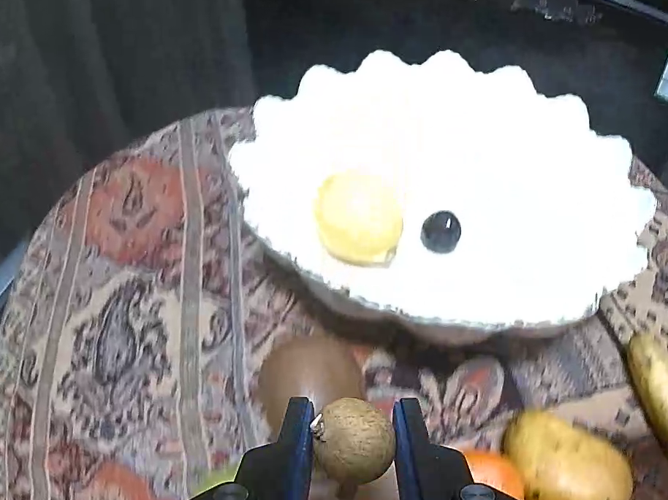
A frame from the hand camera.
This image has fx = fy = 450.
- Which of the mango or the small round tan fruit at pixel (357, 441) would come nearer the other if slid leftward in the camera's view?
- the mango
- Filling the blank in 'the mango is to the ___ of the small round tan fruit at pixel (357, 441)', which word makes it true, left or right?
- right
- To bring the camera into contact with one of the small round tan fruit at pixel (357, 441) or the mango, which needs less travel?
- the small round tan fruit
- In a 1x2 grid whose cells are indexed by decreasing x, which cell contains the banana, column 1 or column 0?
- column 0
- Would the banana mostly fit inside a crop of the image's right half?
- yes
- First claim: the small round tan fruit at pixel (357, 441) is nearer the camera than the banana. Second claim: the banana is nearer the camera than the small round tan fruit at pixel (357, 441). Which is false, the first claim or the second claim?
- the second claim
